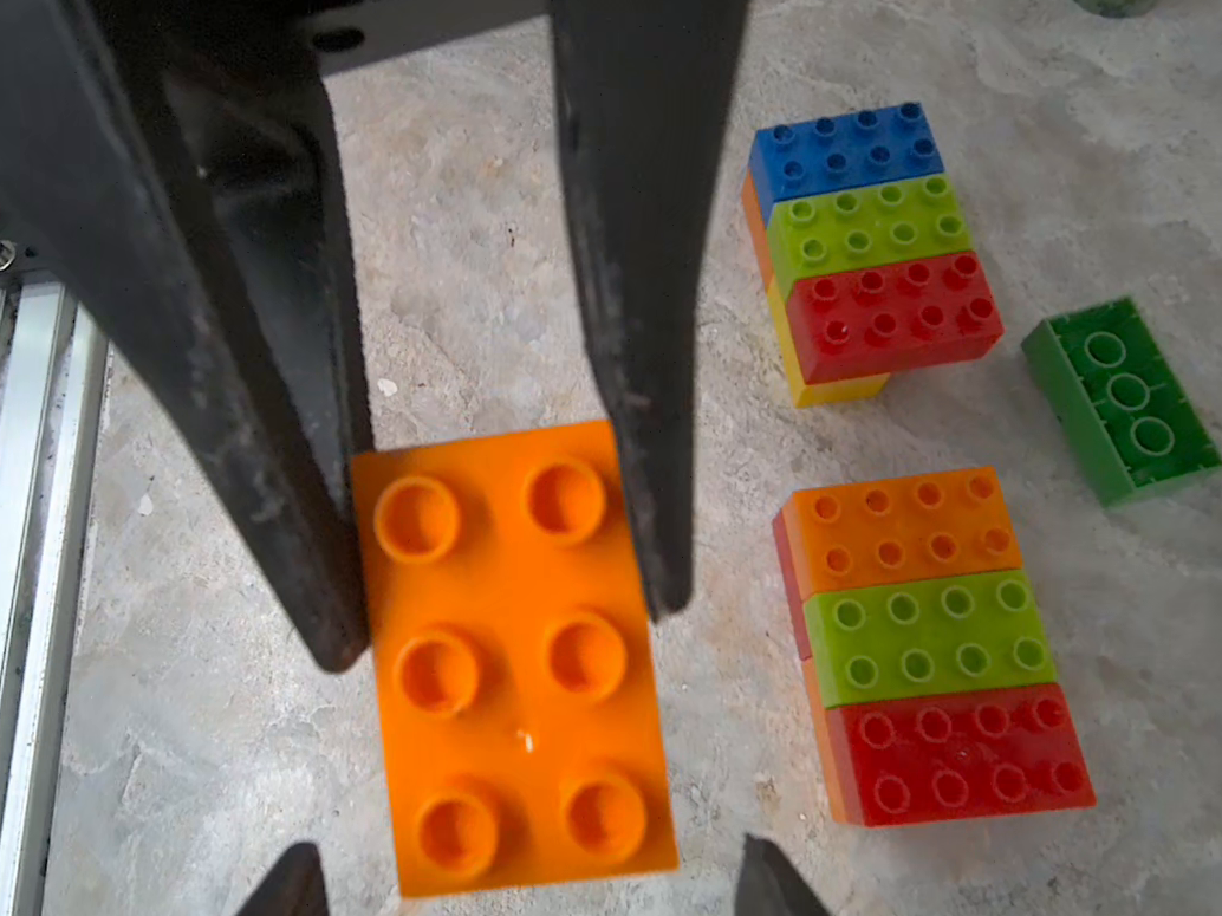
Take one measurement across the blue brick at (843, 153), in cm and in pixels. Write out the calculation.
True size ≈ 6.8 cm
Edge pixels: (753, 180), (929, 129)
Size in the image = √((929 − 753)² + (180 − 129)²) = 183 px
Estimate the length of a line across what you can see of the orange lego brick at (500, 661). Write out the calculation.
True size ≈ 3.2 cm
Edge pixels: (376, 677), (647, 643)
Size in the image = √((647 − 376)² + (677 − 643)²) = 273 px
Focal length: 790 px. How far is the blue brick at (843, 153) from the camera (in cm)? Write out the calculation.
Depth = focal length × true size / size in the image = 790 × 6.8 / 183 = 29.4 cm
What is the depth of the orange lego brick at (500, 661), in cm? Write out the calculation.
Depth = focal length × true size / size in the image = 790 × 3.2 / 273 = 9.3 cm
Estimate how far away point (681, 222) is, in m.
0.071
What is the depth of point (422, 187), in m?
0.381
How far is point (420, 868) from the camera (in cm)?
9.4
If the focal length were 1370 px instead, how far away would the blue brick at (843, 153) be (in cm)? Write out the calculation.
Depth = focal length × true size / size in the image = 1370 × 6.8 / 183 = 50.9 cm
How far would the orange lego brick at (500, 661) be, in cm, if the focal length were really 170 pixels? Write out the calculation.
Depth = focal length × true size / size in the image = 170 × 3.2 / 273 = 2.0 cm
